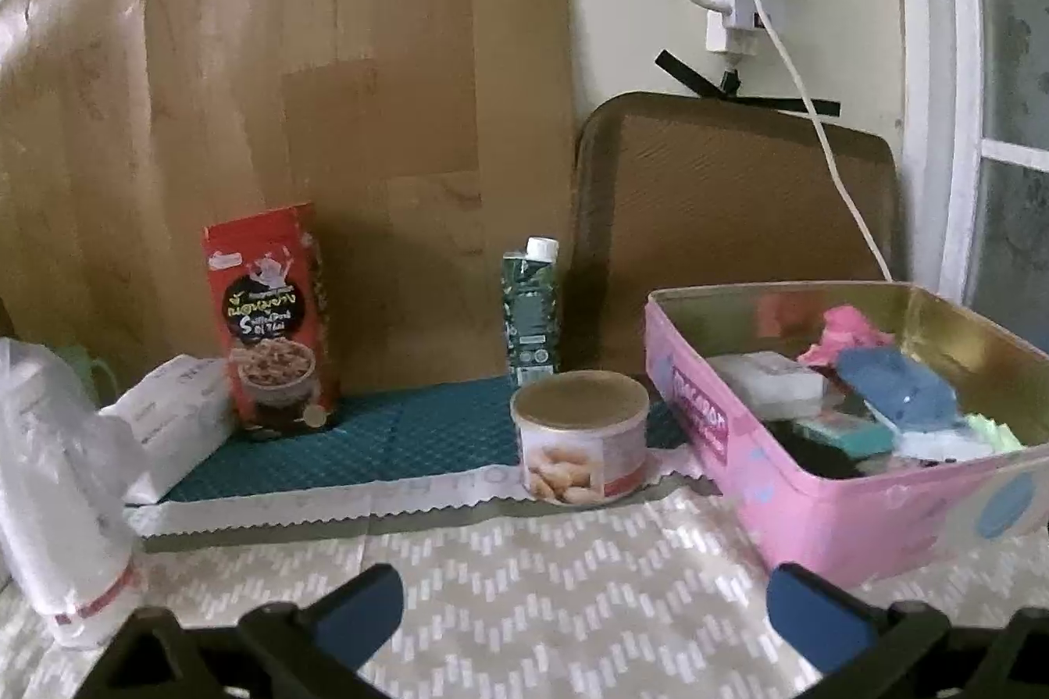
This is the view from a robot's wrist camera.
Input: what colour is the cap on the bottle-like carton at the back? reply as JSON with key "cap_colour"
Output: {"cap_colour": "white"}
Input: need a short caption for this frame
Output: Open gripper facing groceries and an open tin
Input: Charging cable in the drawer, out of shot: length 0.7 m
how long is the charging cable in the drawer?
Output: The charging cable in the drawer is 0.7 m long.
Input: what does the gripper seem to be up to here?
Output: The open gripper is facing a table of household items, seemingly about to pick something up, though it isn't holding anything yet.
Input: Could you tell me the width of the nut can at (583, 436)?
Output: I'd put it at 73 millimetres.
